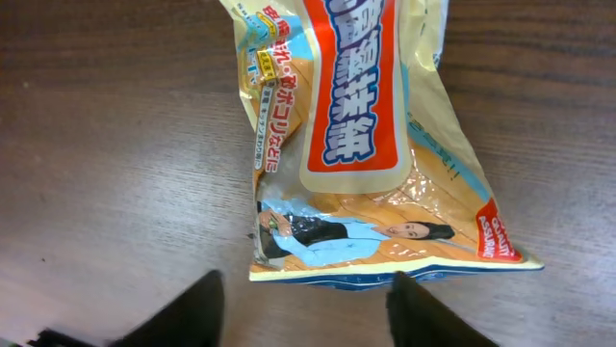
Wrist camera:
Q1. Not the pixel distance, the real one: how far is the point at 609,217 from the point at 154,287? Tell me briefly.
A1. I'd say 12.8 in.

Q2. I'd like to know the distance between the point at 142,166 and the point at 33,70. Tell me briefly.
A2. The distance is about 4.2 in.

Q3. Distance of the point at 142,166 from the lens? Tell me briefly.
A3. Its depth is about 9.1 in.

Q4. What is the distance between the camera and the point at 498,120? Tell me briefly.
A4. 5.7 in, roughly.

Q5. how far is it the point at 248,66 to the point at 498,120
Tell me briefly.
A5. Just about 4.7 in.

